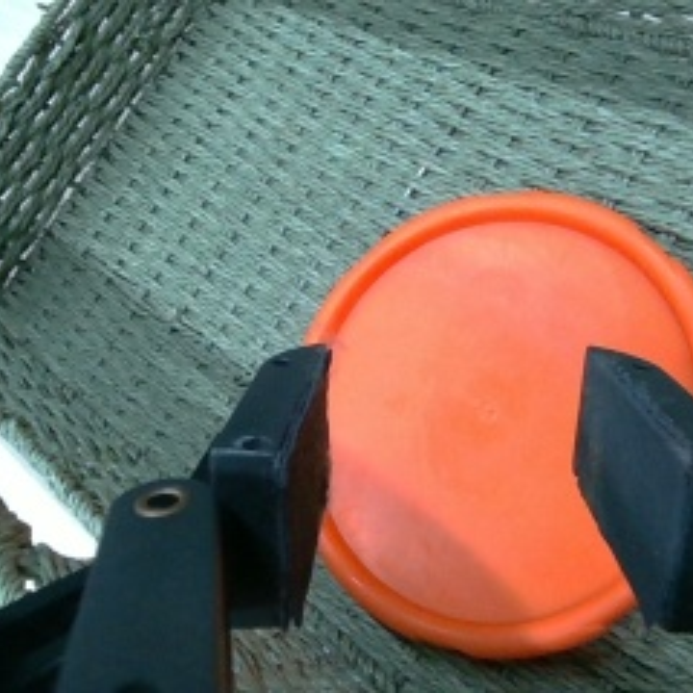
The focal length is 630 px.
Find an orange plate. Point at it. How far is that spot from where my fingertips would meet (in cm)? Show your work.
Where the fingertips would meet: pixel (441, 383), depth ≈ 11.2 cm
Orange plate: pixel (518, 278), depth ≈ 21.4 cm
Ahead = object depth − fingertip depth = 21.4 − 11.2 = 10.2 cm
Right of the fingertips ≈ 3.4 cm
Down from the fingertips ≈ -3.0 cm
Distance = √(ahead² + right² + down²) = √(10.2² + 3.4² + (-3.0)²) = 11.2 cm
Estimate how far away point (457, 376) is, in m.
0.21
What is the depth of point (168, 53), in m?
0.35
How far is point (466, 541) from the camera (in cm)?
19.5
